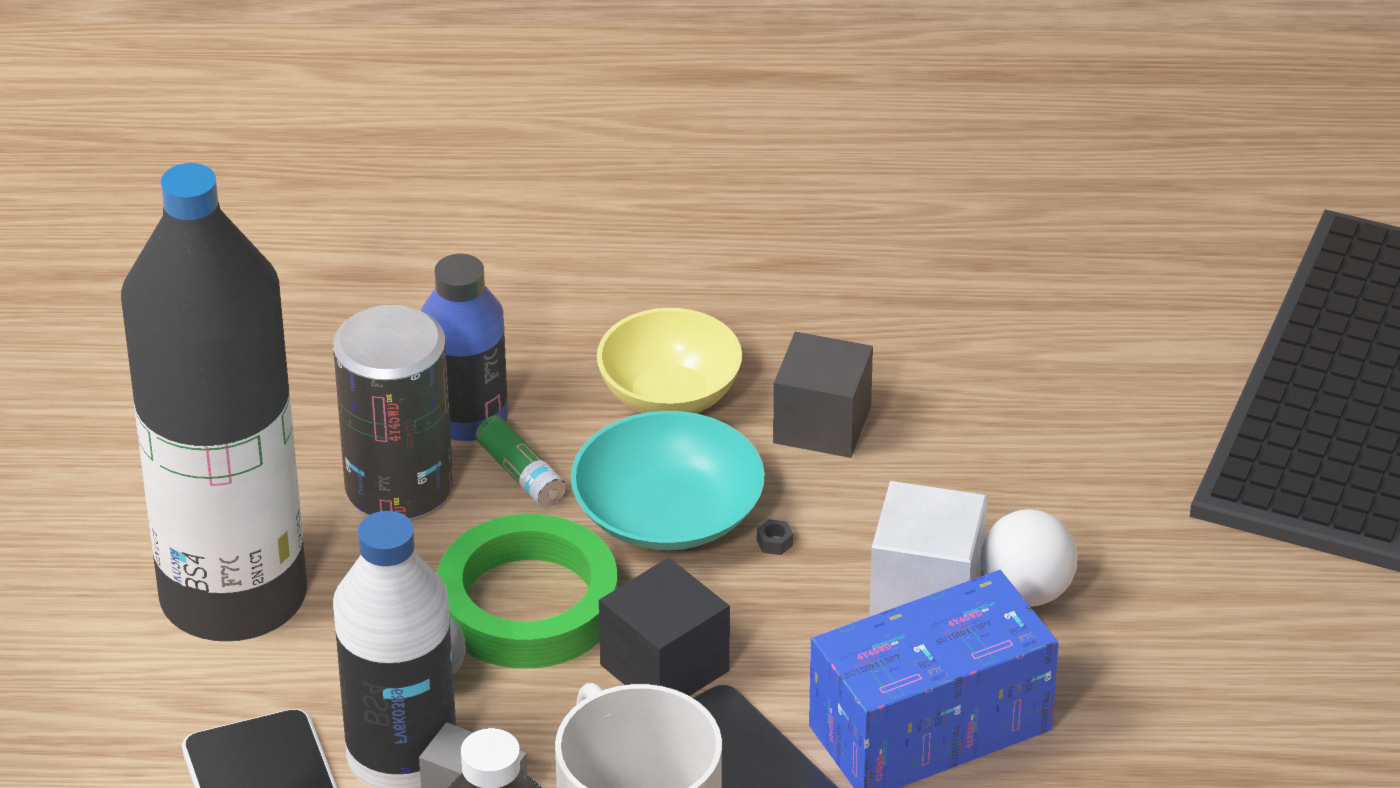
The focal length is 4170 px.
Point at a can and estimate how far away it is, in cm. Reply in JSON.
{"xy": [393, 411], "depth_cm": 245.4}
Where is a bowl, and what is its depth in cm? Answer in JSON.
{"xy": [667, 479], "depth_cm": 253.9}
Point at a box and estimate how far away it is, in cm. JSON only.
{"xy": [932, 683], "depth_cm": 231.4}
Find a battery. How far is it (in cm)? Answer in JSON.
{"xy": [520, 461], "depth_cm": 252.9}
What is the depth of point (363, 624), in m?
2.27
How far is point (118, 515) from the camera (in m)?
2.52
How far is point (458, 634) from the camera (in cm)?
239.9
